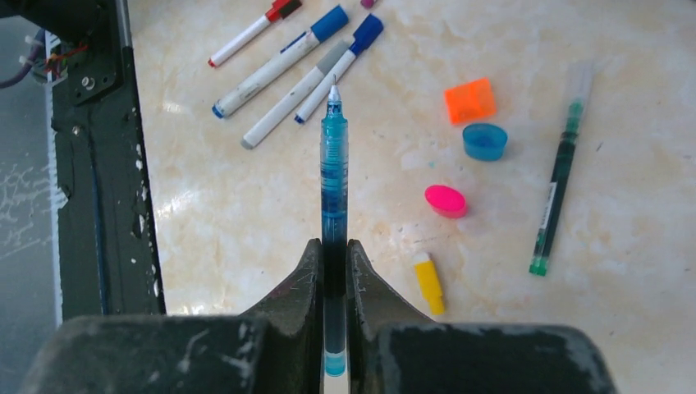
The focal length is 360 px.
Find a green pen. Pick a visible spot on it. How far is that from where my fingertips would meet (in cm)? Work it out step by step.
Where the fingertips would meet: pixel (338, 248), depth: about 14.9 cm
Green pen: pixel (558, 193), depth: about 22.0 cm
Forward = object depth - fingertip depth = 22.0 - 14.9 = 7.1 cm
Right of the fingertips: about 13.5 cm
Down from the fingertips: about -2.4 cm
Straight-line distance = sqrt(forward^2 + right^2 + down^2) = sqrt(7.1^2 + 13.5^2 + (-2.4)^2) = 15.4 cm
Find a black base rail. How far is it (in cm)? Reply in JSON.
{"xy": [91, 164], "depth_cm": 37.1}
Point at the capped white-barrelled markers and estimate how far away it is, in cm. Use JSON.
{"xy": [274, 70], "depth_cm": 30.5}
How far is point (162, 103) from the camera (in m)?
0.360
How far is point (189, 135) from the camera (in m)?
0.340
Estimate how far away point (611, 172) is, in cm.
21.9
